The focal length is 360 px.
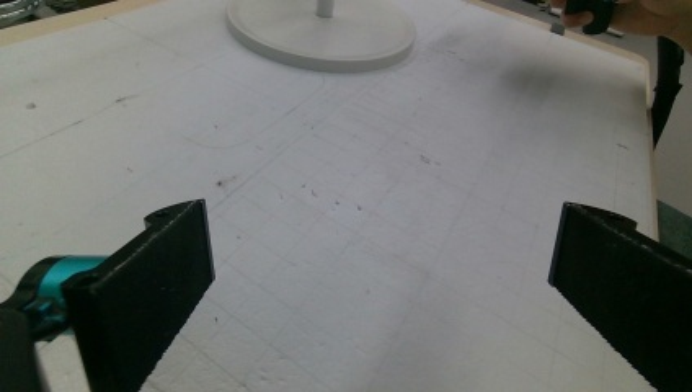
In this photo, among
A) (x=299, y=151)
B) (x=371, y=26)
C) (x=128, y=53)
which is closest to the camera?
(x=299, y=151)

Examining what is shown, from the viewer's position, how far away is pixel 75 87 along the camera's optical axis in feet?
0.884

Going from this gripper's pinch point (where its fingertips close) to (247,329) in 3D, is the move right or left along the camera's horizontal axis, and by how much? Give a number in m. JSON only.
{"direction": "left", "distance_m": 0.056}

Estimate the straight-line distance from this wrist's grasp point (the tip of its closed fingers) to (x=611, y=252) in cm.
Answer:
6.1

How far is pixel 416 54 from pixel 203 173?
0.281 metres

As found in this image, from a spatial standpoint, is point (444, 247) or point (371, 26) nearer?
point (444, 247)

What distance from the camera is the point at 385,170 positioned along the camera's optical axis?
256mm

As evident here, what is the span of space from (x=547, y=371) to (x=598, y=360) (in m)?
0.032

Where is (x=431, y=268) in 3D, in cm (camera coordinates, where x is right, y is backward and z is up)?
(4.9, -20.4, -4.2)

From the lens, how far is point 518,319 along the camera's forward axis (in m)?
0.190

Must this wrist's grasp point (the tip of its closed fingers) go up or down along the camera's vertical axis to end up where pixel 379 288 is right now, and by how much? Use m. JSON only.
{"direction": "down", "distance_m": 0.042}

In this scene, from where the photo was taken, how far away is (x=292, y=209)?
21.9cm

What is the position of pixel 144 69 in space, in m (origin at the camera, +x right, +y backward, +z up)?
(-0.171, -0.299, 0.108)

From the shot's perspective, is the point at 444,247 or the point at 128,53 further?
the point at 128,53

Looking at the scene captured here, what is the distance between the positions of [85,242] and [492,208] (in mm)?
246

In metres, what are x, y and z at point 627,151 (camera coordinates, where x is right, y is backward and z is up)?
(0.260, -0.324, 0.042)

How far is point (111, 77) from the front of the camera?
0.934 ft

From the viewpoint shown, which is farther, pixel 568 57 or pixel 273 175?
pixel 568 57

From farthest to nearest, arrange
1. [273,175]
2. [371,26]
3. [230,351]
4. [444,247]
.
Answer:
1. [371,26]
2. [273,175]
3. [444,247]
4. [230,351]

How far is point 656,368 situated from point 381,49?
1.150 feet

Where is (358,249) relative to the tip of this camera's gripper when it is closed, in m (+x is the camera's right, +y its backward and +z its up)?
(-0.003, -0.093, -0.023)

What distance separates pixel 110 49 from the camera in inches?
12.26

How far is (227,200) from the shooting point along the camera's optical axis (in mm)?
216

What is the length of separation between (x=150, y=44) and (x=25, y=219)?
0.683 ft

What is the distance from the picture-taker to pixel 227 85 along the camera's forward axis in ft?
0.987

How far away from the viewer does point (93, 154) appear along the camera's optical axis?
0.742 feet

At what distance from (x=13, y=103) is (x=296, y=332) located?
258 millimetres
